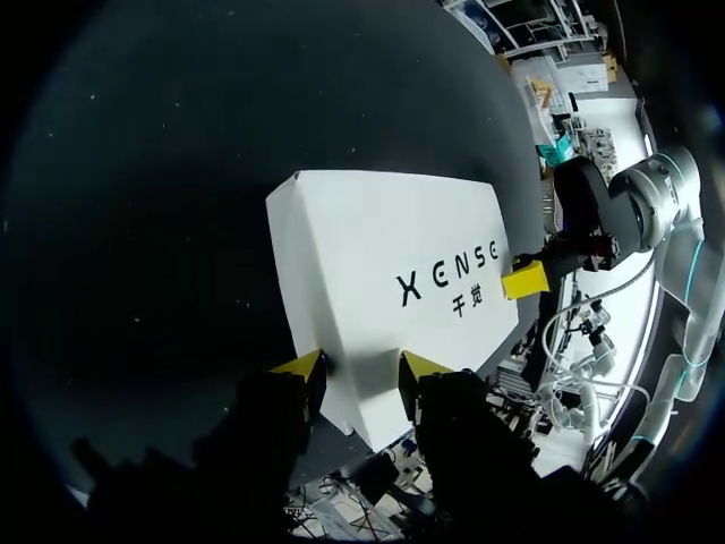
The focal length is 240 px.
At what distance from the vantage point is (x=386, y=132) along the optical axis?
0.542ft

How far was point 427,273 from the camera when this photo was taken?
0.131 metres

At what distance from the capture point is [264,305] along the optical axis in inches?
4.91

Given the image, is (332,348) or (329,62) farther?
(329,62)

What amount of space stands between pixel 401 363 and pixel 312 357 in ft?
0.137

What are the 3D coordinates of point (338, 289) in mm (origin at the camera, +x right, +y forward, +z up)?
(-11, 100, -10)

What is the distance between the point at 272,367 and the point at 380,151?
0.165m

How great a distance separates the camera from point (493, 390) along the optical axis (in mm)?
1539

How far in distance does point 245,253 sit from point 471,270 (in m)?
0.146

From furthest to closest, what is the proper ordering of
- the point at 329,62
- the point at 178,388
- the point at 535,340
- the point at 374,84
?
the point at 535,340 → the point at 374,84 → the point at 329,62 → the point at 178,388

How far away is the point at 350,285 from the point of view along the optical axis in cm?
10.3

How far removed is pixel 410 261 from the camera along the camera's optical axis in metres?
0.124

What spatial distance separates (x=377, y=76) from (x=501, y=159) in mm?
246

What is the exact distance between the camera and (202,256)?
0.337ft

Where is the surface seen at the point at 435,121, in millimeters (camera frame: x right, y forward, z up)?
(71, 200, 145)

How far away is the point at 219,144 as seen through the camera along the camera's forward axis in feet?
0.328

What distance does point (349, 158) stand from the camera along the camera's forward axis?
0.149 m

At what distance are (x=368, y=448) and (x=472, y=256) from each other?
20.0 centimetres

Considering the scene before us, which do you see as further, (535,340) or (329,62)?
(535,340)

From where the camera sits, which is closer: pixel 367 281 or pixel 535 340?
pixel 367 281

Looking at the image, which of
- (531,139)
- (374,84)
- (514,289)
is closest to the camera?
(374,84)

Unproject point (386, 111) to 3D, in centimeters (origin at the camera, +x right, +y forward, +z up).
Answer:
(1.8, 16.4, 12.6)

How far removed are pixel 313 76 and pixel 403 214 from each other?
0.390ft
